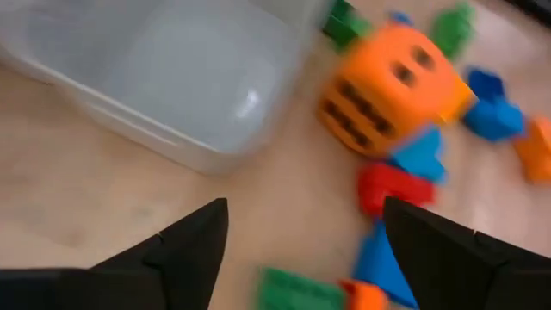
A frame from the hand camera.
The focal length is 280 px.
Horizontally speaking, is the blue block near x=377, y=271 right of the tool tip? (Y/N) Y
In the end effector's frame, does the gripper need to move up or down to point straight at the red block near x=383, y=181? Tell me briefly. You'd move down.
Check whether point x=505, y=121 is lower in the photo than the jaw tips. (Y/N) N.
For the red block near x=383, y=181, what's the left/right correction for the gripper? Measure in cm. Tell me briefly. About 7.7 cm right.
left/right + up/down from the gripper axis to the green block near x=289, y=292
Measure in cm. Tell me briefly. Move 0.2 cm left and 10.5 cm down.
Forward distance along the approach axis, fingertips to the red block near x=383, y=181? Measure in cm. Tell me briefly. I'd say 11.5 cm.
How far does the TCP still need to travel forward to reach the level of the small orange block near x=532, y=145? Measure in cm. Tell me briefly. Around 20.4 cm forward.
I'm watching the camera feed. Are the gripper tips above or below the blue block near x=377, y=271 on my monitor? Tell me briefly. In the image, the gripper tips are above the blue block near x=377, y=271.
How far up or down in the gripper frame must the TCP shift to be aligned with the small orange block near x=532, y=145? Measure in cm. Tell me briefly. It's 3.9 cm down.
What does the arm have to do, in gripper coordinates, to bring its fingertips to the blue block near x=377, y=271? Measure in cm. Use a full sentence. It's 6.6 cm right, 9.9 cm down and 7.4 cm forward in the gripper's frame.
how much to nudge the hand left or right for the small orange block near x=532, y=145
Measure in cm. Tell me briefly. Best guess: 27.8 cm right.
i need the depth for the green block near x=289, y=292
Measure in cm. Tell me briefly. 20.2 cm.
